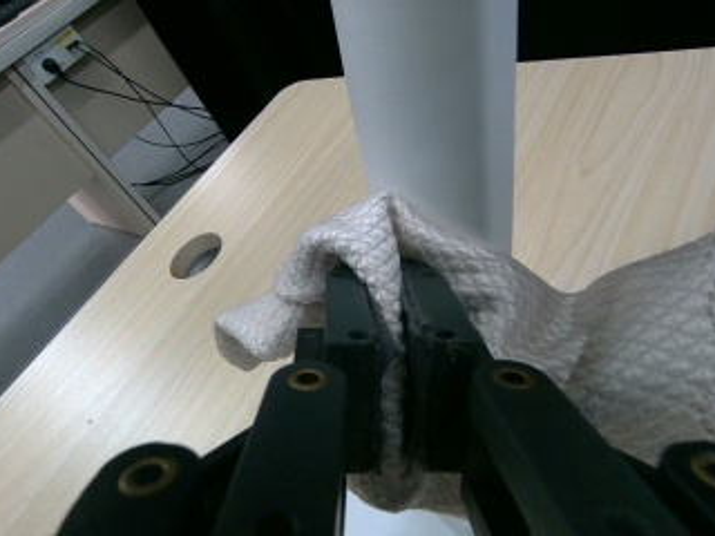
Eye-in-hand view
Check whether the spot at pixel (101,396) lies at a greater depth than the spot at pixel (613,496). True or false? True.
From the camera's point of view, which is nearer: the spot at pixel (92,177) or the spot at pixel (101,512)? Tell me briefly. Going with the spot at pixel (101,512).
Need depth of the spot at pixel (208,148) from the camera. (in mm) Tell me briefly. Estimated at 1982 mm.
Can you tell how far the spot at pixel (660,137) is from the camera, in mm? Tell me briefly. Maybe 293 mm.
i need the depth for the spot at pixel (132,132)
(in mm) Tell me briefly. Roughly 1539 mm.
What's the spatial distance between the spot at pixel (132,132) and the spot at pixel (101,396), in mm? Tell me briefly. ~1434 mm
